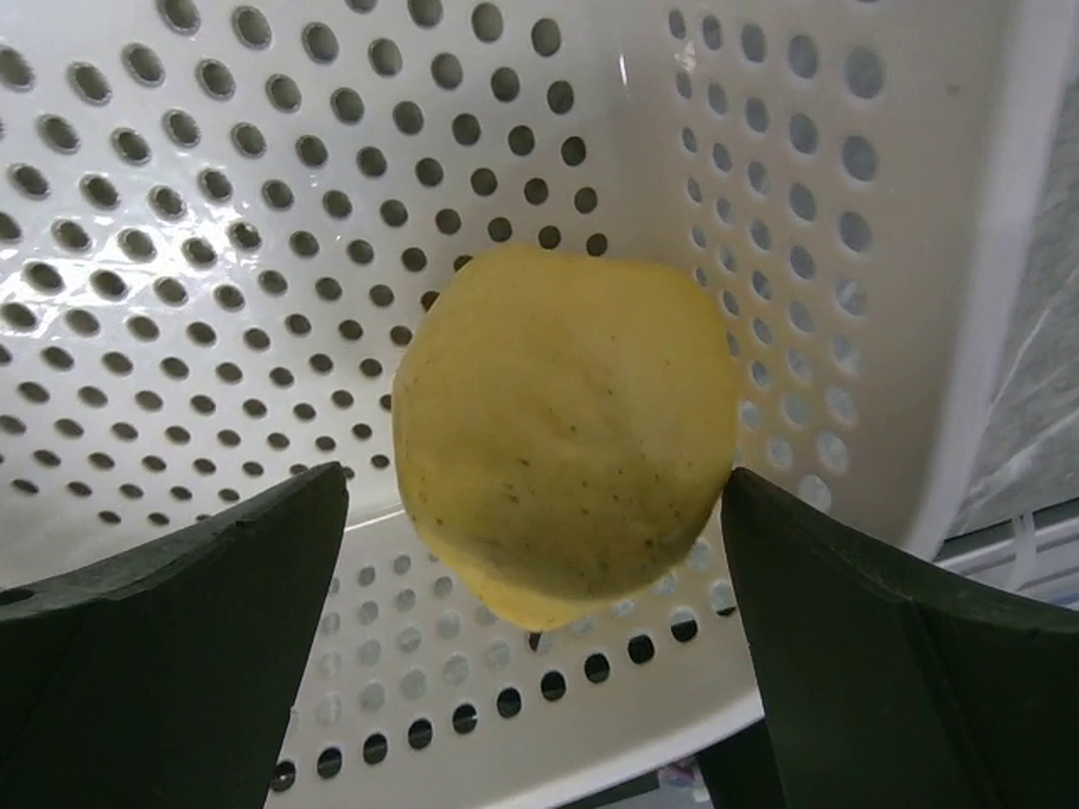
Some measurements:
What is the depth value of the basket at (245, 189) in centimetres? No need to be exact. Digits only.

14

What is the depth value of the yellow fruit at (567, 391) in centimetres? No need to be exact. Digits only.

12

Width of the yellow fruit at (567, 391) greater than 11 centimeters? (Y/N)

N.

